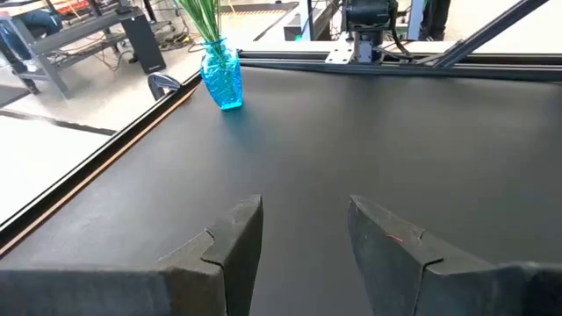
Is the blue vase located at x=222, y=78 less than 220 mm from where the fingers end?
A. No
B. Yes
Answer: A. No
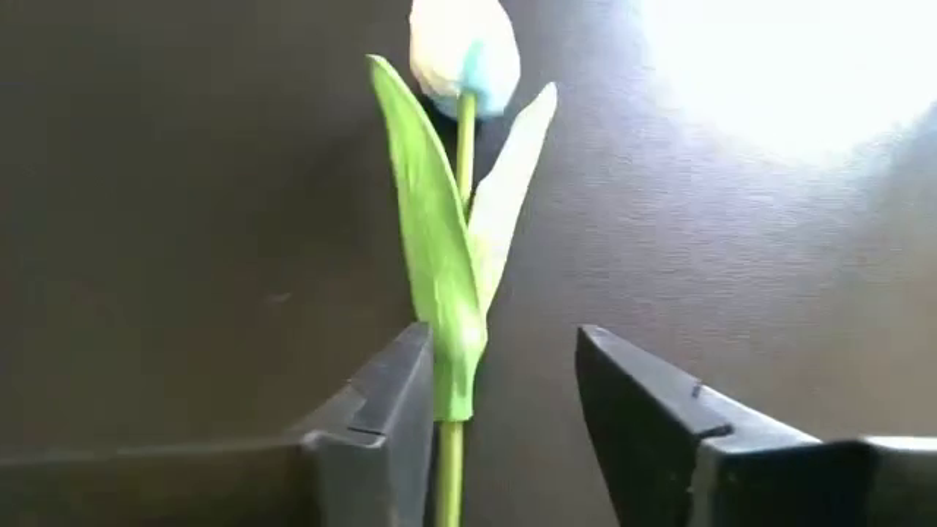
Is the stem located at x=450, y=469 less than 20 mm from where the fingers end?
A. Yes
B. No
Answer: B. No
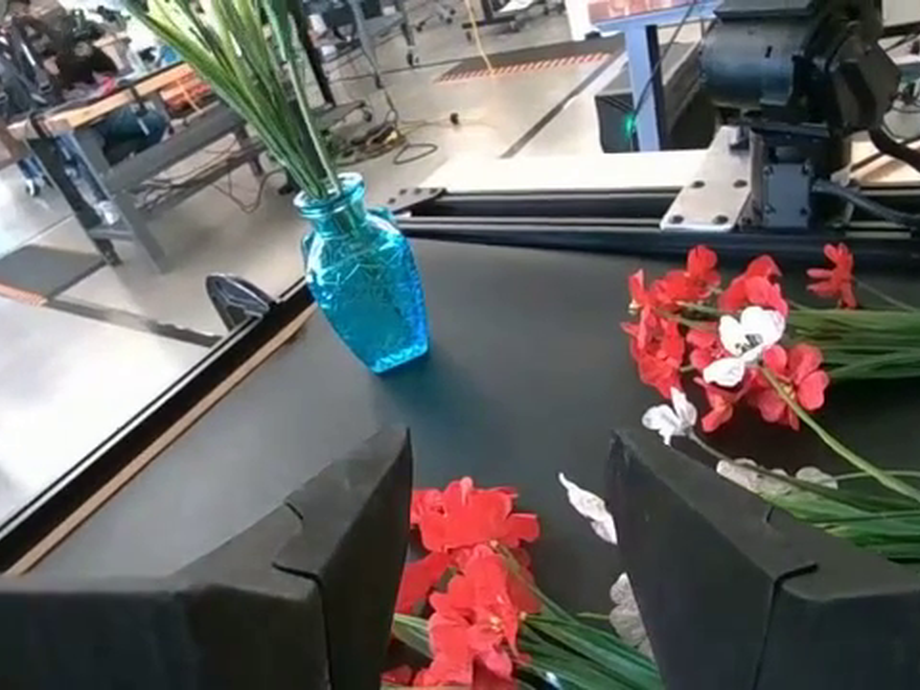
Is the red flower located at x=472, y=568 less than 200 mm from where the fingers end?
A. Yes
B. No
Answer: A. Yes
